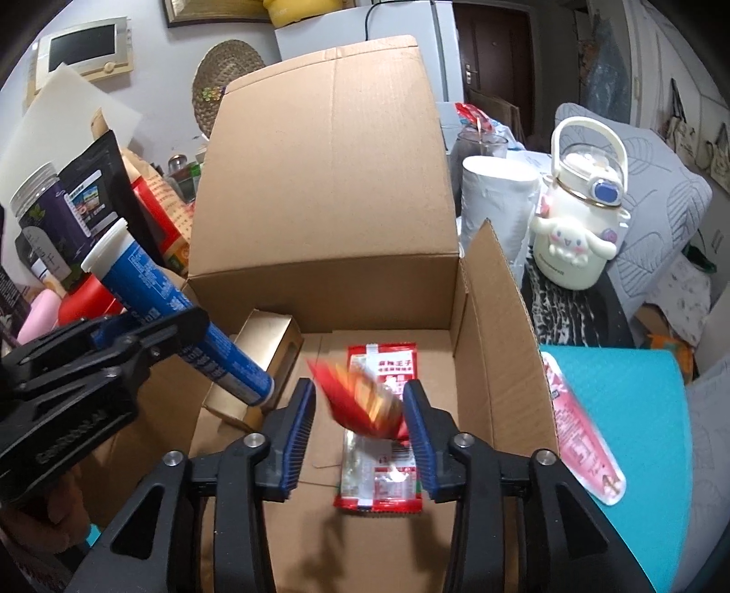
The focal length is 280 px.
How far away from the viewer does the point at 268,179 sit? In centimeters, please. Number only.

20.7

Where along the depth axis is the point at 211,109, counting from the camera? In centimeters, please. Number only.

34.3

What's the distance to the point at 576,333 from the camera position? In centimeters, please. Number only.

23.0

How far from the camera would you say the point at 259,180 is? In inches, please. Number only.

8.2

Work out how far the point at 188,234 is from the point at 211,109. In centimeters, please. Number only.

29.3

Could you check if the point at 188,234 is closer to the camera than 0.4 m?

Yes

